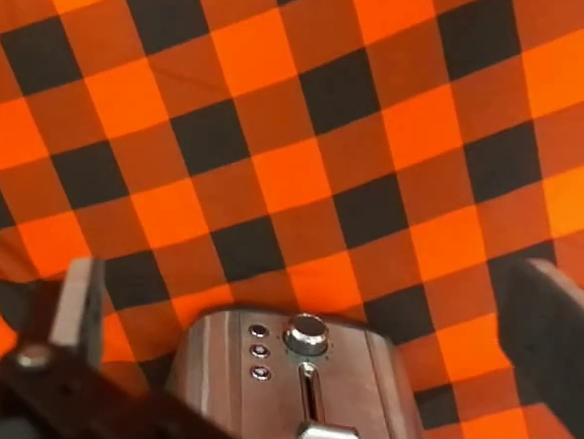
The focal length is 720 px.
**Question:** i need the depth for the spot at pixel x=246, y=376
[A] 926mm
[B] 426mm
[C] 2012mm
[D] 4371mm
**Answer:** B

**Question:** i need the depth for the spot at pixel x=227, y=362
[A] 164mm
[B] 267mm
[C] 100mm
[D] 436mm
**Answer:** D

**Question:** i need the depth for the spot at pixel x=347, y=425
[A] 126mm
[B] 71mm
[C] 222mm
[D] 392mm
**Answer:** D

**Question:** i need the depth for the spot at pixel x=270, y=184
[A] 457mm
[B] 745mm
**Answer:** A

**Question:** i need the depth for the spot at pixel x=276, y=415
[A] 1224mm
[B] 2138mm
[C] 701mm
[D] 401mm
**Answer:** D

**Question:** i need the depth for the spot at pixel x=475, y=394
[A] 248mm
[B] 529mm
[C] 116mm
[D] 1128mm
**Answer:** B

